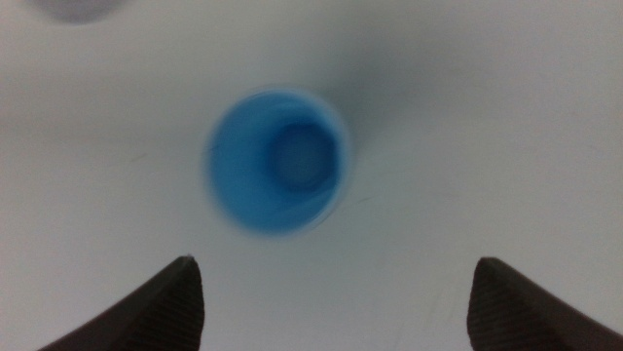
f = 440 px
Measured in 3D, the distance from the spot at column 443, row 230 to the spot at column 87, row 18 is 270 mm.
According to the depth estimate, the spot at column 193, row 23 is 288 mm from the camera.
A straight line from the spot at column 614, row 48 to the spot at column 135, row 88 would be 298 mm long.
